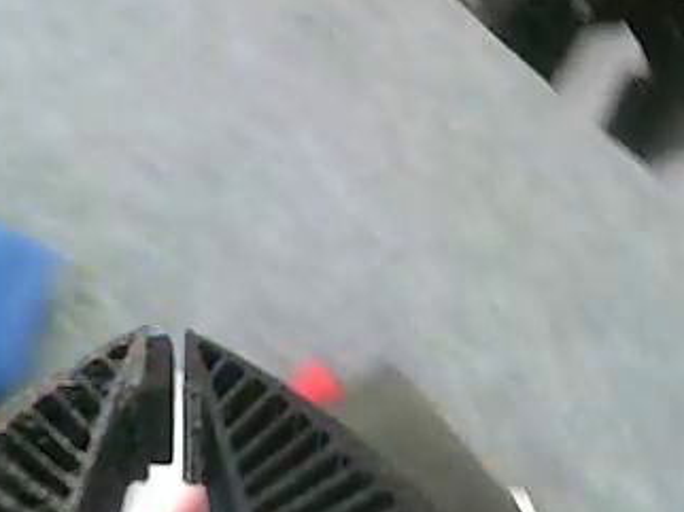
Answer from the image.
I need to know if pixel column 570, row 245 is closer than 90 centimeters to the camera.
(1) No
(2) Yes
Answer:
2
